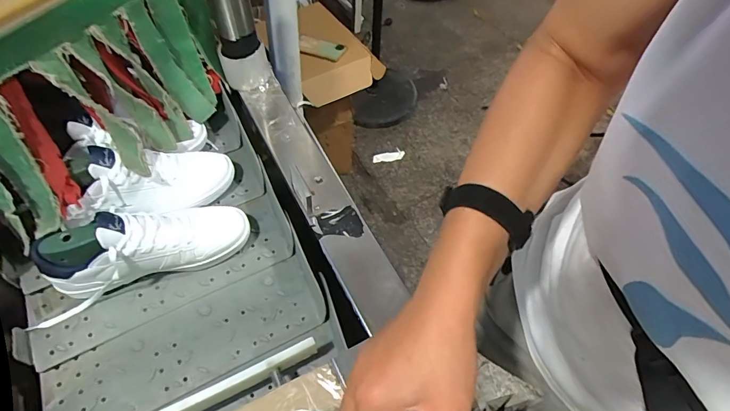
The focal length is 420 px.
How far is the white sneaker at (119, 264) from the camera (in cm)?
61.0
